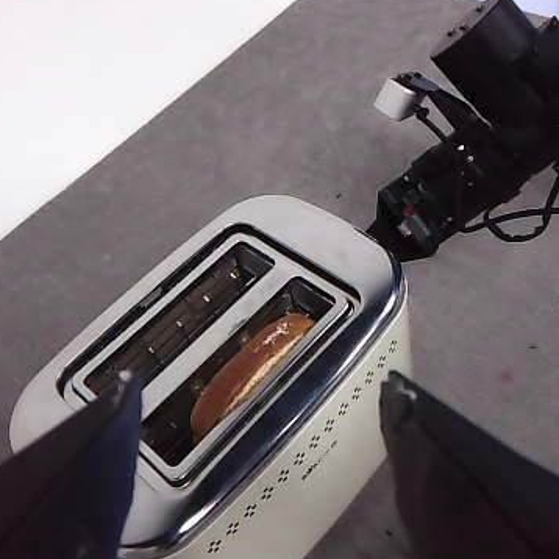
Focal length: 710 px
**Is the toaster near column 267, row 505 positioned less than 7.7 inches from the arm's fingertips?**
No

